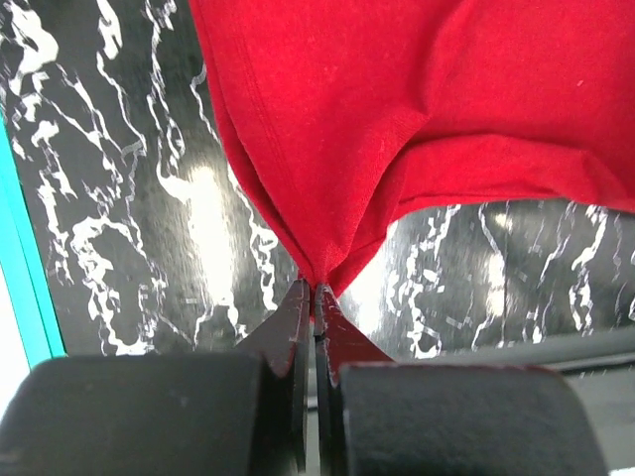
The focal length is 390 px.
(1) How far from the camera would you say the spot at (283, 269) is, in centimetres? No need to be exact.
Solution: Roughly 33 centimetres.
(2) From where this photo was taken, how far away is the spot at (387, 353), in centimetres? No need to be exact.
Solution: Roughly 8 centimetres.
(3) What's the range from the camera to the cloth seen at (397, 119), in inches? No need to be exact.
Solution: Roughly 10 inches.
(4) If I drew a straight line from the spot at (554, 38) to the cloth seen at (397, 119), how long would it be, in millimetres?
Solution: Roughly 128 millimetres.
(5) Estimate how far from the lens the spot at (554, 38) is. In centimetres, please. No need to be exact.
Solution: Roughly 27 centimetres.
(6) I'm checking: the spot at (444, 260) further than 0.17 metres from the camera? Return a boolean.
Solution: True
